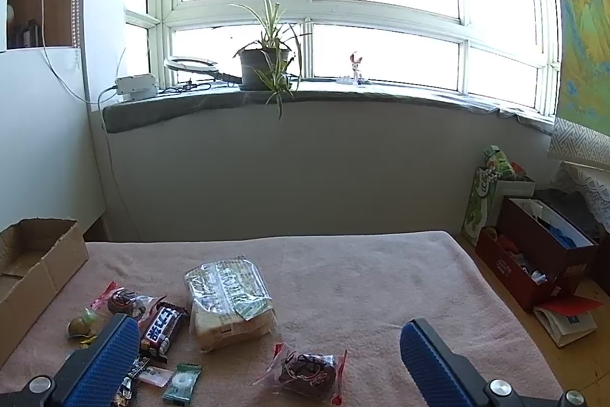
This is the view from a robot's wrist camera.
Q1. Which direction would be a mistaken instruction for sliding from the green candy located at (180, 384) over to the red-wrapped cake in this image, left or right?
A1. left

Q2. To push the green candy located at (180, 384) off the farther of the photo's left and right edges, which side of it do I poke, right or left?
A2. left

